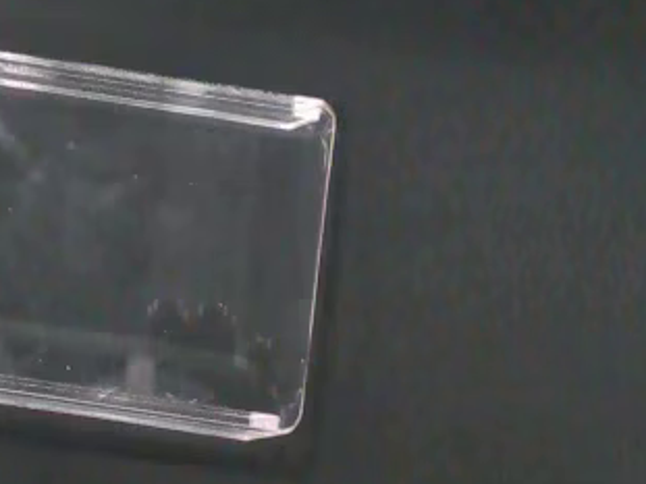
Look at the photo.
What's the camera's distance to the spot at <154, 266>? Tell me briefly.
The depth of the spot at <154, 266> is 0.327 metres.

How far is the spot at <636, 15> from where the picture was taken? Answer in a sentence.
The distance from the camera to the spot at <636, 15> is 0.383 metres.

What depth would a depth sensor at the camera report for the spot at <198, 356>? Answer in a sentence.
The distance between the lens and the spot at <198, 356> is 0.318 metres.

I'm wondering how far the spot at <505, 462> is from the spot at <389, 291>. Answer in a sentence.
The estimated distance from the spot at <505, 462> to the spot at <389, 291> is 0.053 metres.

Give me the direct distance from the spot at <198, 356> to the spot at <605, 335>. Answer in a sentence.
The segment joining the spot at <198, 356> and the spot at <605, 335> has a length of 0.106 metres.

